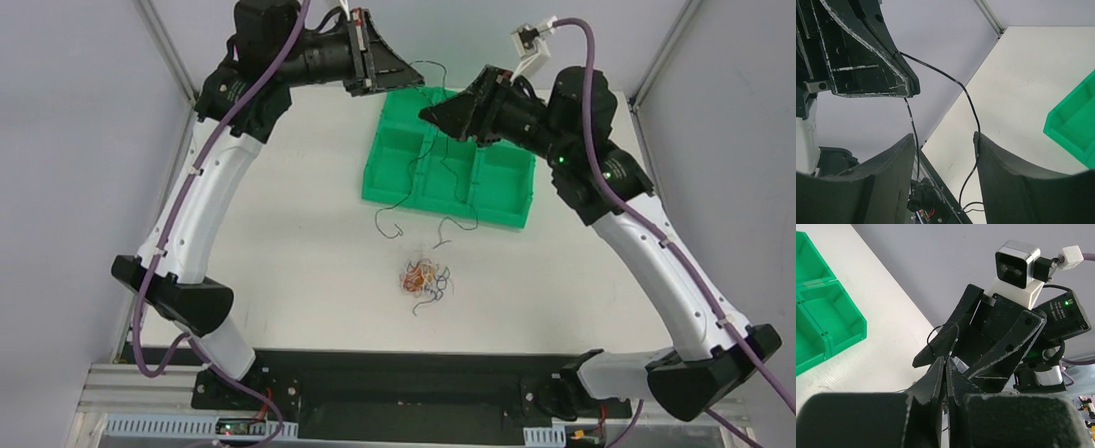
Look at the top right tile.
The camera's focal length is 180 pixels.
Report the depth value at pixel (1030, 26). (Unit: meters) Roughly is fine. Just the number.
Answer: 0.73
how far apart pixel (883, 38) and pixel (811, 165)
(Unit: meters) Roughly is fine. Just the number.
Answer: 0.35
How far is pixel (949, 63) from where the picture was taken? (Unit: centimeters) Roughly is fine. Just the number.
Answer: 84
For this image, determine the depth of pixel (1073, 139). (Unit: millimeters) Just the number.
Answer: 453
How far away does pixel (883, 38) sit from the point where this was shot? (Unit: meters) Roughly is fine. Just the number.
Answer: 0.14
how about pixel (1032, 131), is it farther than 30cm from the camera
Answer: yes
